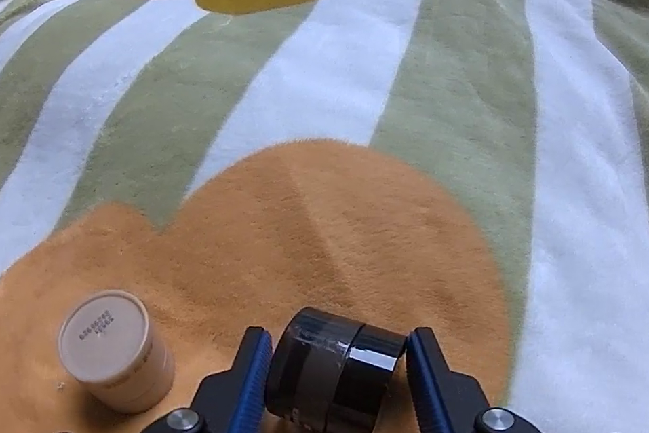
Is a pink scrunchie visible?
No

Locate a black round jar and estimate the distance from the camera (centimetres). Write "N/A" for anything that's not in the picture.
[336, 383], 10.9 centimeters

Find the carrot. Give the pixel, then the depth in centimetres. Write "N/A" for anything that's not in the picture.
N/A

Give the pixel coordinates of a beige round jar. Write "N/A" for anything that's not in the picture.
[111, 355]

